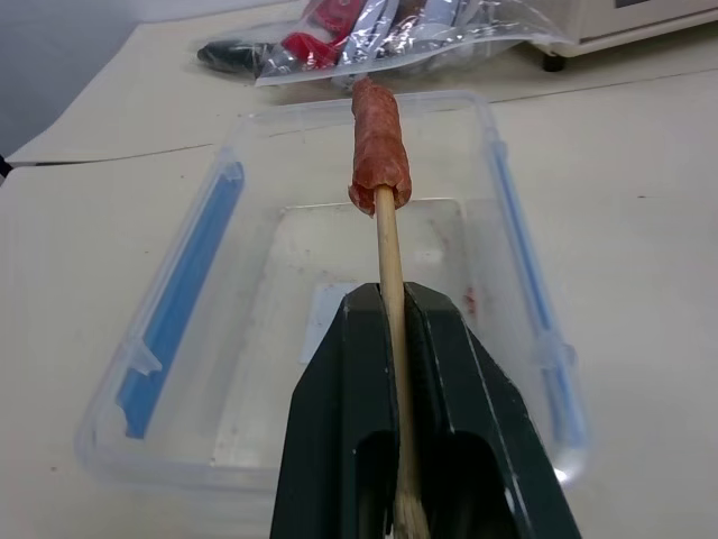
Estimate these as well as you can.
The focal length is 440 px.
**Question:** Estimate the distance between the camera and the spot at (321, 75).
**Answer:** about 34.3 centimeters

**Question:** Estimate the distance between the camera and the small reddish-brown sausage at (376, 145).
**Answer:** about 13.0 centimeters

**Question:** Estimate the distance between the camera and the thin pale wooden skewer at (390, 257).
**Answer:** about 10.1 centimeters

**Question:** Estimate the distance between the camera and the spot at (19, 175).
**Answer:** about 37.5 centimeters

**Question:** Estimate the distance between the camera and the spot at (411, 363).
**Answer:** about 7.6 centimeters

